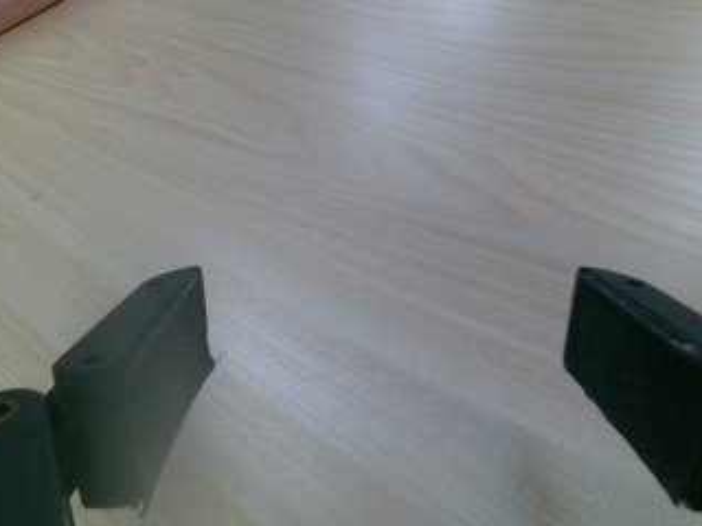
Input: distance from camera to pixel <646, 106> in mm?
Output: 204
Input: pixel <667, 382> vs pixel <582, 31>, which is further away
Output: pixel <582, 31>
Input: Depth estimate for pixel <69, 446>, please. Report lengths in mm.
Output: 65
